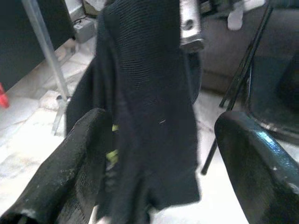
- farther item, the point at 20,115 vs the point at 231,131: The point at 20,115.
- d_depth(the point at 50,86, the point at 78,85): 86 cm.
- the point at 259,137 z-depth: 7 cm.
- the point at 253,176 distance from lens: 7 cm.
